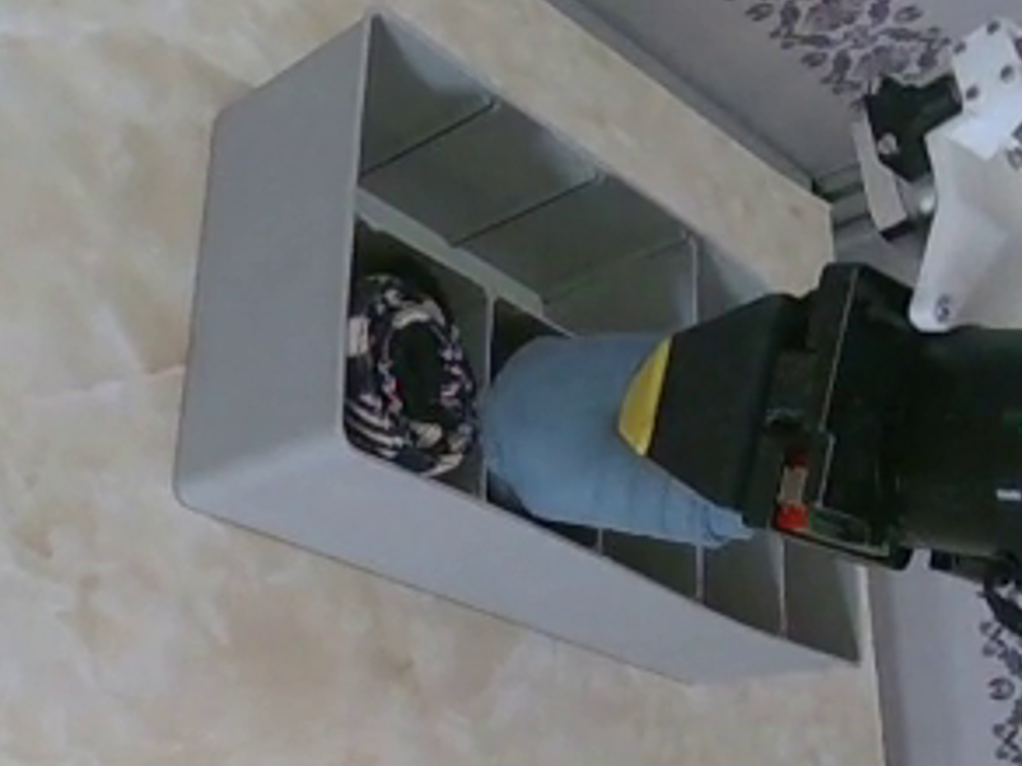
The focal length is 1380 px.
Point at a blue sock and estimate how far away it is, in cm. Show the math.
Location: (572, 438)
Endpoints: (616, 334), (616, 529)
Span in the image = 529 - 334 = 195 px
True span: about 6.1 cm
Depth = focal length * true span / span in the image = 1380 * 6.1 / 195 = 43.2 cm
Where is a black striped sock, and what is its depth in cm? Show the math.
Location: (407, 372)
Endpoints: (411, 271), (411, 470)
Span in the image = 470 - 271 = 199 px
True span: about 6.3 cm
Depth = focal length * true span / span in the image = 1380 * 6.3 / 199 = 43.7 cm
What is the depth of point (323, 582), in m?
0.48
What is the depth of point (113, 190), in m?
0.45
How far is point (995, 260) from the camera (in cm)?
34.9
